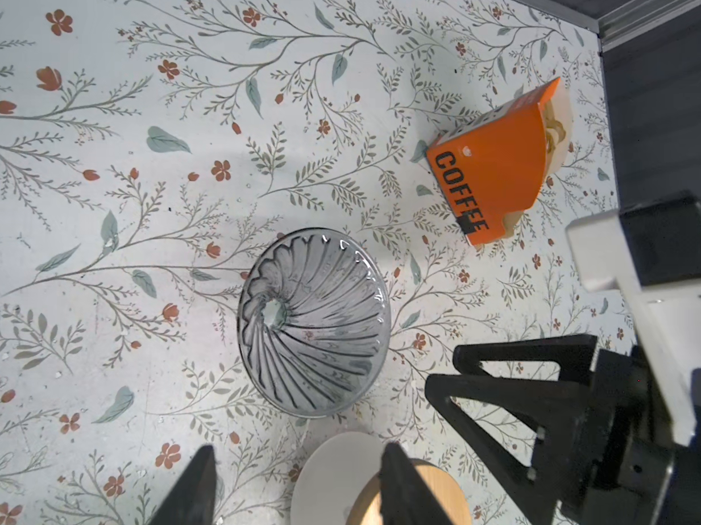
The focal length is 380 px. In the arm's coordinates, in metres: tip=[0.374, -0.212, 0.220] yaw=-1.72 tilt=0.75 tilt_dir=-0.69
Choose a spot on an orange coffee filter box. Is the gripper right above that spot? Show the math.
Orange coffee filter box: at (492, 161)
Spot straight below the gripper: (168, 368)
Offset right in the image ≈ 0.270 m
Offset up in the image ≈ 0.165 m
Image right, in the arm's axes = (cos(yaw), sin(yaw)) = (cos(-1.72), sin(-1.72)) = (-0.149, -0.989)
Image up, in the arm's axes = (-sin(yaw), cos(yaw)) = (0.989, -0.149)
Move = offset right * image right + offset up * image up = 0.270 * (-0.149, -0.989) + 0.165 * (0.989, -0.149) = (0.123, -0.292) m
New position = tip + move = (0.374, -0.212) + (0.123, -0.292) = (0.497, -0.504) m
Length of the move = sqrt(0.123^2 + (-0.292)^2) = 0.317 m
Lined up (within 0.02 m)? 0.317 >= 0.02, so no
